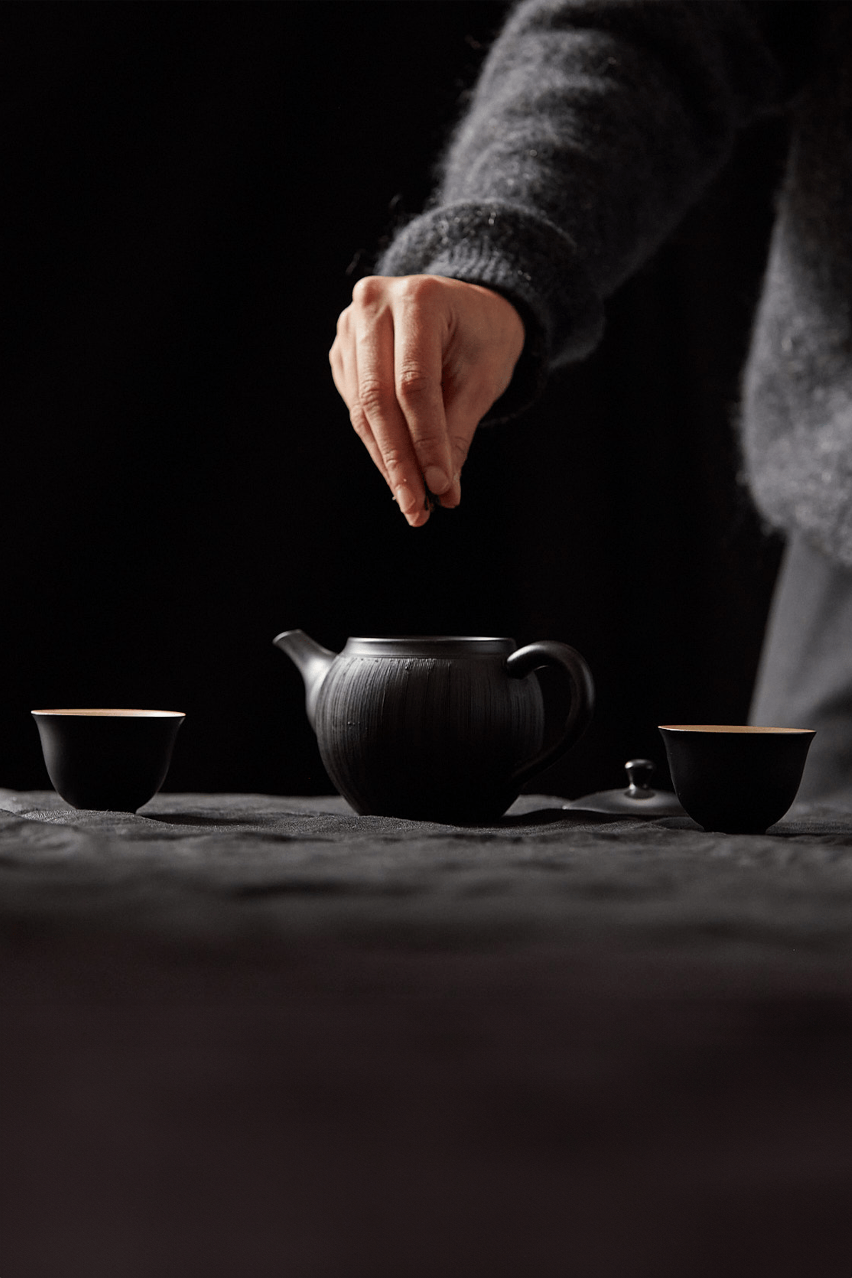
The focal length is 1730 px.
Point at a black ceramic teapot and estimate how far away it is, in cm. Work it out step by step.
Pixel: (436, 720)
Endpoints: (308, 714), (586, 725)
Apparent span = √((586 − 308)² + (725 − 714)²) = 278 px
Actual span ≈ 14.5 cm
Distance = focal length × actual span / apparent span = 1730 × 14.5 / 278 = 90.2 cm
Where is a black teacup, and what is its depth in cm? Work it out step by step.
Pixel: (736, 772)
Endpoints: (669, 768), (801, 777)
Apparent span = √((801 − 669)² + (777 − 768)²) = 132 px
Actual span ≈ 6.5 cm
Distance = focal length × actual span / apparent span = 1730 × 6.5 / 132 = 85.2 cm
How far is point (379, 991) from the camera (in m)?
0.600
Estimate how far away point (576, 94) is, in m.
1.248
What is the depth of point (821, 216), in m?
1.326
